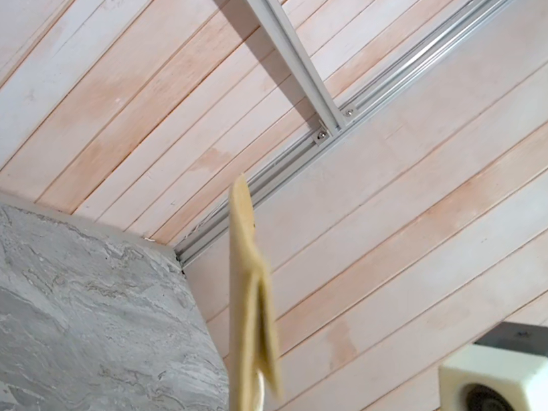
The scene depth at pixel (171, 1) is 19.5 inches.
Measured from the camera, pixel (370, 216) is 31.1 inches away.
Seen from the camera, pixel (334, 344) lies at a depth of 30.1 inches.
The distance from the camera to pixel (163, 18) is 19.9 inches.
The direct distance between pixel (18, 343) and pixel (171, 1) works out to 14.6 inches.
